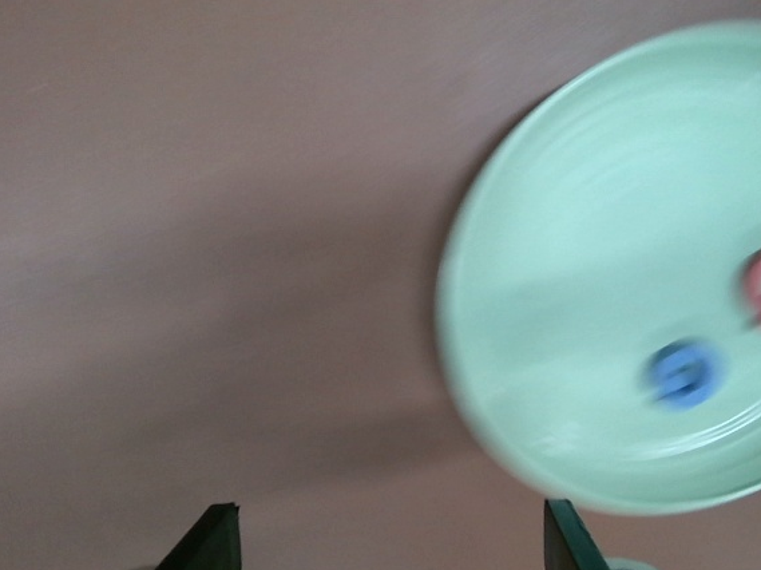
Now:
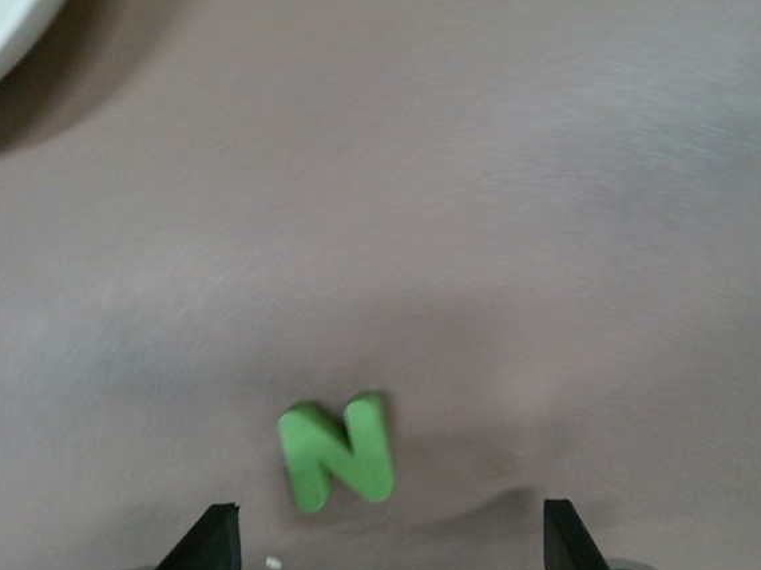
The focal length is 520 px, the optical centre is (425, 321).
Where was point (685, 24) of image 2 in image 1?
[36, 287]
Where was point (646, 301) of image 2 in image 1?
[53, 442]
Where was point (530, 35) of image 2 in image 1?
out of view
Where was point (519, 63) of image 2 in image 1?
out of view
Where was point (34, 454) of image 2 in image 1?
out of view
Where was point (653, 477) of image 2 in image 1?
[82, 536]
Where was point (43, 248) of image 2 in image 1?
out of view
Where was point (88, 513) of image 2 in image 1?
out of view
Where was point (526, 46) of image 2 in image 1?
out of view
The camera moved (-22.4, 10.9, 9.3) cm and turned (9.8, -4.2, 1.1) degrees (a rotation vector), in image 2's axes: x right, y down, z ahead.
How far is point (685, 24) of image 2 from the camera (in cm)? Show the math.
Same point in image 1: (36, 287)
Lens distortion: small
Without the rotation = (36, 287) rotated by (-9.8, 4.2, -1.1) degrees = (91, 383)
Disparity in x = 91 - 685 = -594 px
Pixels from centre = 91 - 425 = -334 px
Depth = (focal length * move right - pixels from centre * move ahead) / disparity = (520 * (-22.4) - (-334) * 9.3) / (-594) = (-11648 - (-3106.2)) / (-594) = -8541.8 / (-594) = 14.4 cm
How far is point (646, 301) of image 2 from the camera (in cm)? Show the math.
Same point in image 1: (53, 442)
Lens distortion: small
Without the rotation = (53, 442) rotated by (-9.8, 4.2, -1.1) degrees = (92, 539)
Disparity in x = 92 - 646 = -554 px
Pixels from centre = 92 - 425 = -333 px
Depth = (focal length * move right - pixels from centre * move ahead) / disparity = (520 * (-22.4) - (-333) * 9.3) / (-554) = (-11648 - (-3096.9)) / (-554) = -8551.1 / (-554) = 15.4 cm
